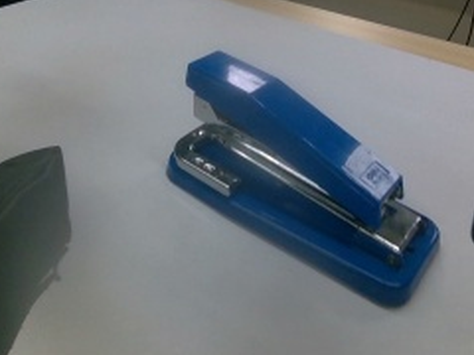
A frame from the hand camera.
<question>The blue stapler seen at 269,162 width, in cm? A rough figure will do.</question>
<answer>6 cm</answer>
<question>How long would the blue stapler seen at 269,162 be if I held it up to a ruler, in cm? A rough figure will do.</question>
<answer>13 cm</answer>
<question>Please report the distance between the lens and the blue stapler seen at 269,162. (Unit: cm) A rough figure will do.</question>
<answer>20 cm</answer>
